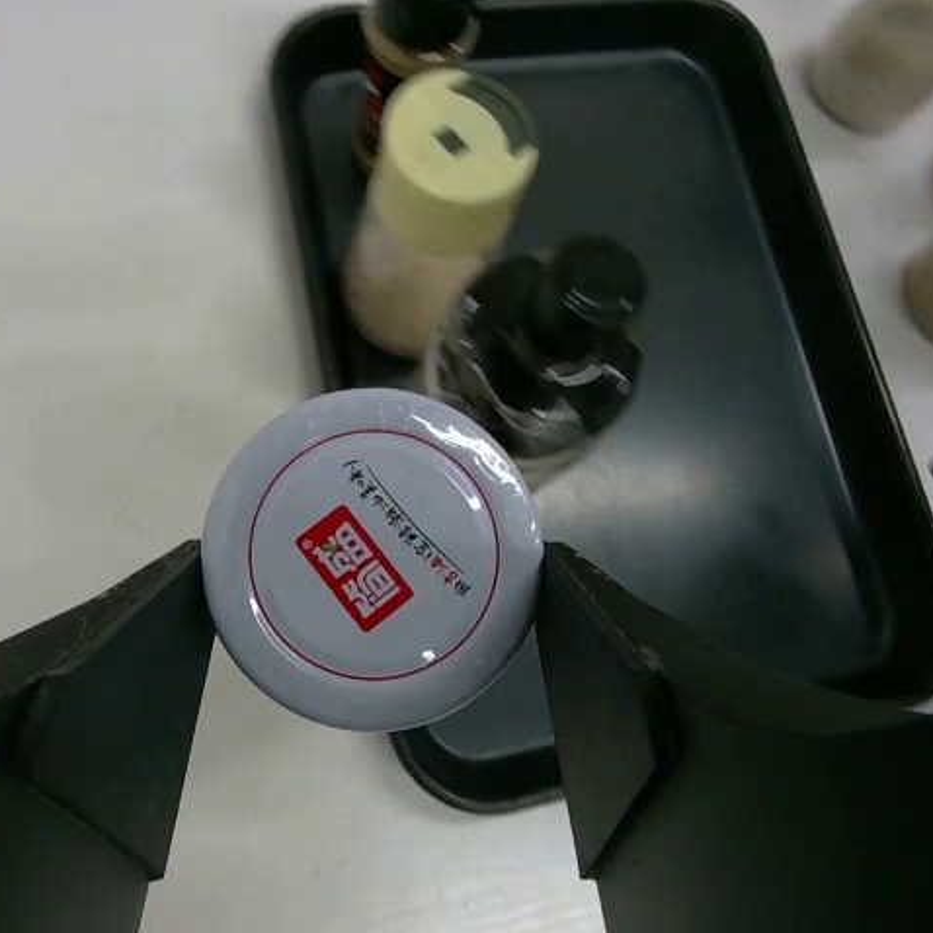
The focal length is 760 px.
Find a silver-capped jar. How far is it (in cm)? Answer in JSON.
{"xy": [371, 559], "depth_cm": 13.4}
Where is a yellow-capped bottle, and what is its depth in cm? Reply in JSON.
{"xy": [444, 192], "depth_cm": 22.3}
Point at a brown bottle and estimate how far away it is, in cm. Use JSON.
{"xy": [410, 26], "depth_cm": 25.7}
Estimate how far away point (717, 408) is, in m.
0.338
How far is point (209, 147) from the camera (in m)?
0.336
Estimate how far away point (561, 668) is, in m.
0.123
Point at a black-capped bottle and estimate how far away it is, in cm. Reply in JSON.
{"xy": [555, 348], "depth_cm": 19.5}
